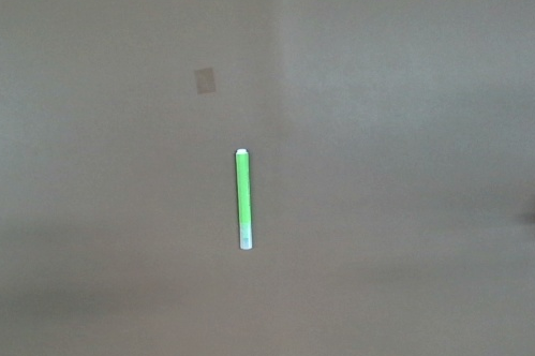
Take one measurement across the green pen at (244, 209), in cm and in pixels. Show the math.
True span ≈ 13.3 cm
Edge pixels: (242, 149), (246, 249)
Span in the image = √((246 - 242)² + (249 - 149)²) = 100 px
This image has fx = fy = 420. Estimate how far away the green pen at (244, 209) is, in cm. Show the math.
Distance from the camera = focal length × true span / span in the image = 420 × 13.3 / 100 = 55.9 cm
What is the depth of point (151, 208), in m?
0.554
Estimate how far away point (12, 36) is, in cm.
50.8
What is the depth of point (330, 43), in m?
0.523
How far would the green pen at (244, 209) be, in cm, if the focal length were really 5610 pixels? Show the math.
Distance from the camera = focal length × true span / span in the image = 5610 × 13.3 / 100 = 746.1 cm
